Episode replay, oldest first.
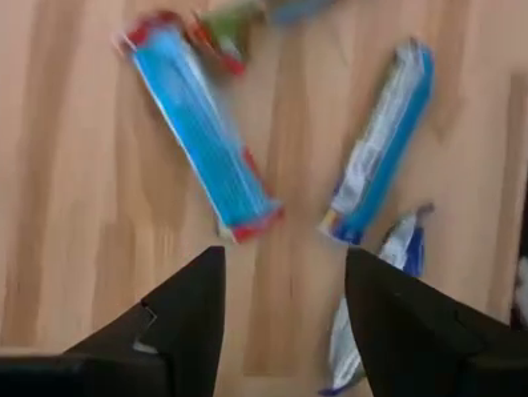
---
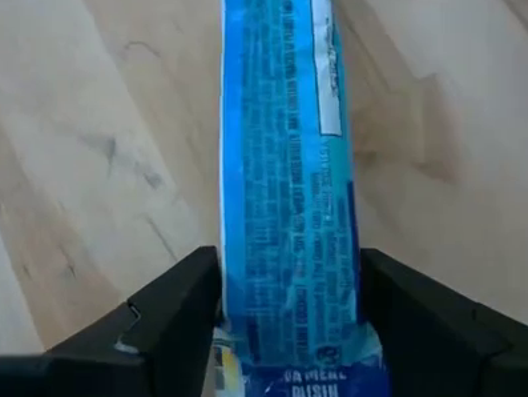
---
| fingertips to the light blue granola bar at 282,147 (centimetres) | 3.2 |
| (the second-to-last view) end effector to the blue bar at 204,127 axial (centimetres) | 12.2 |
